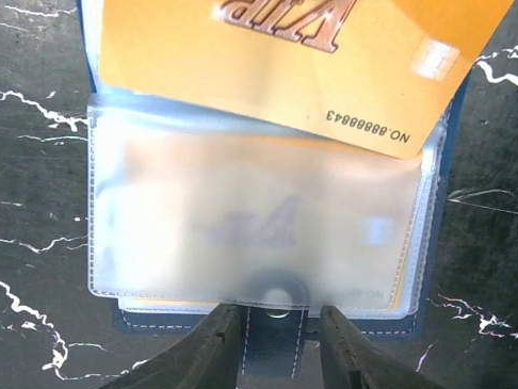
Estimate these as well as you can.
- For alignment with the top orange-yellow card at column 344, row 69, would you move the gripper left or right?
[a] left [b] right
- [b]
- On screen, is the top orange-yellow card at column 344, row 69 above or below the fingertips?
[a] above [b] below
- [a]
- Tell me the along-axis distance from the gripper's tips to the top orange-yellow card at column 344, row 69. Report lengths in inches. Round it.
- 1 inch
